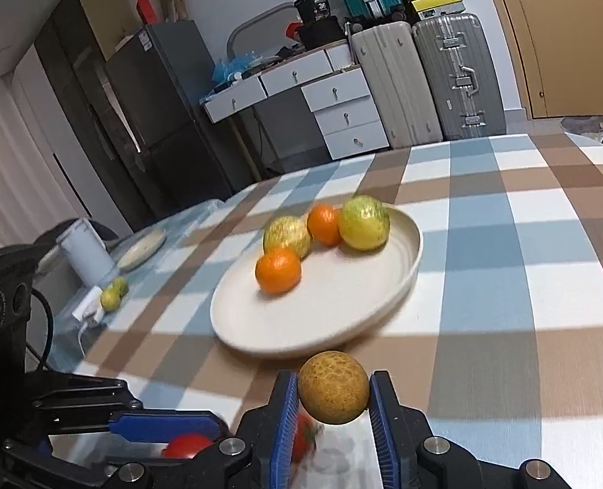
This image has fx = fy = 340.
1. Distance, the round brown rough-skinned fruit seen at 332,386 to the spot at 451,352?
12.7 centimeters
2. Is the spot at 451,352 more than 10 centimeters from where the picture was taken? Reply YES or NO.
YES
3. Tell me the distance from the camera to the round brown rough-skinned fruit seen at 332,386.
10.7 centimeters
4. What depth does the camera see the spot at 180,318 at?
38.5 centimeters
